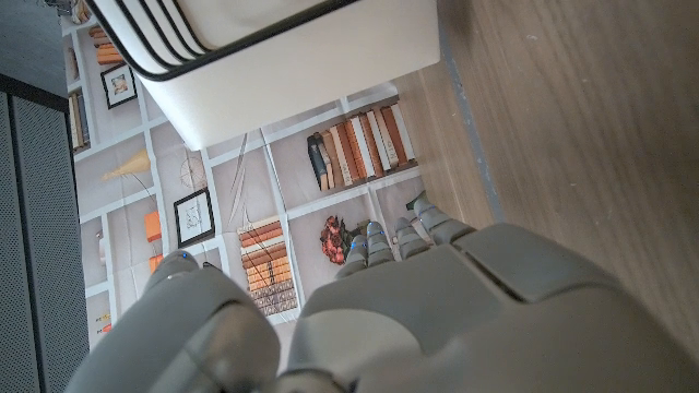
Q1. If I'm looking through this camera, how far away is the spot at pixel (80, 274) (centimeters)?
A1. 60.9 centimeters

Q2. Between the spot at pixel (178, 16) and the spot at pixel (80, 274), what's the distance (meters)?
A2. 0.756 meters

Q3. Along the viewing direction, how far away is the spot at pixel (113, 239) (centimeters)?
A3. 60.8 centimeters

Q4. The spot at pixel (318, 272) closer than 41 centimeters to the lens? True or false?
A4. false

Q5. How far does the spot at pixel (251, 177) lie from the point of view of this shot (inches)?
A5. 22.2 inches

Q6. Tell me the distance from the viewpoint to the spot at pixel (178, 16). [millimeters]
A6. 169 millimeters

